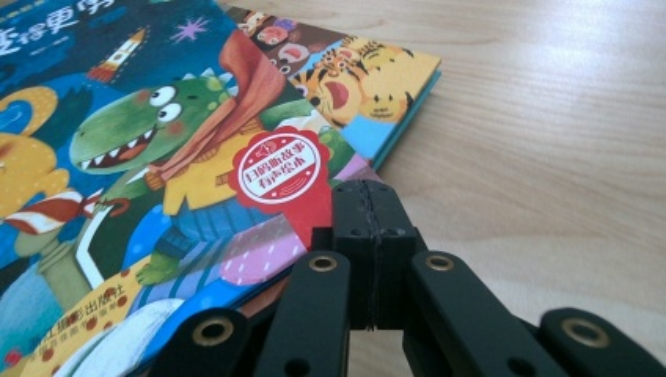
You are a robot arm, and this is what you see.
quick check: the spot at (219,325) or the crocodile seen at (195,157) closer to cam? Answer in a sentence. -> Weighing the spot at (219,325) against the crocodile seen at (195,157) for camera distance, the nearer is the spot at (219,325).
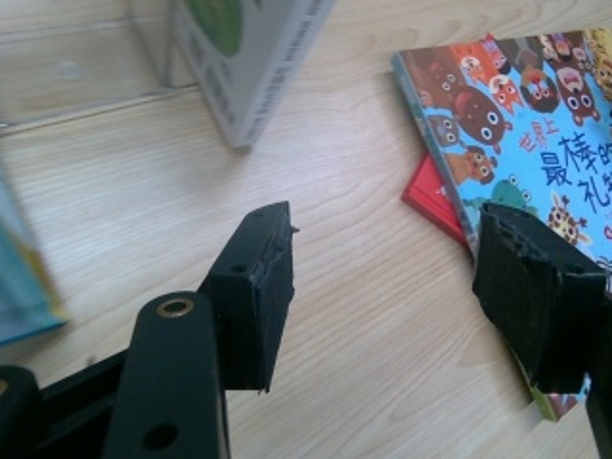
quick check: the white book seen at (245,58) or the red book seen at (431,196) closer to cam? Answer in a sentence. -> Weighing the white book seen at (245,58) against the red book seen at (431,196) for camera distance, the nearer is the white book.
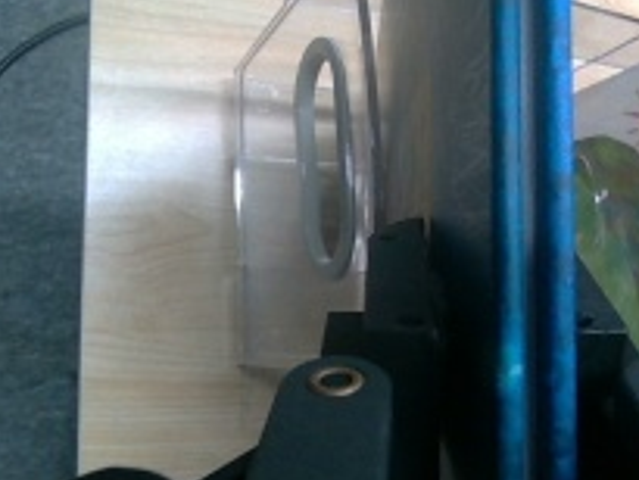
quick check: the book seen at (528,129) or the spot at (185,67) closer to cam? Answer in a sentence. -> Weighing the book seen at (528,129) against the spot at (185,67) for camera distance, the nearer is the book seen at (528,129).
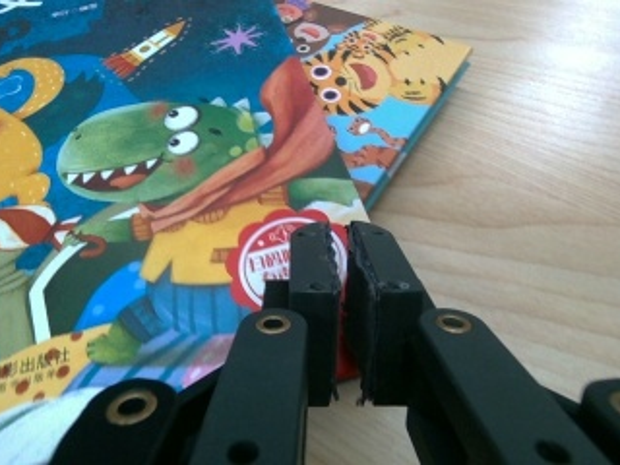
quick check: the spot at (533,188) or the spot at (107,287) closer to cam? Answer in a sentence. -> Weighing the spot at (533,188) against the spot at (107,287) for camera distance, the nearer is the spot at (107,287).
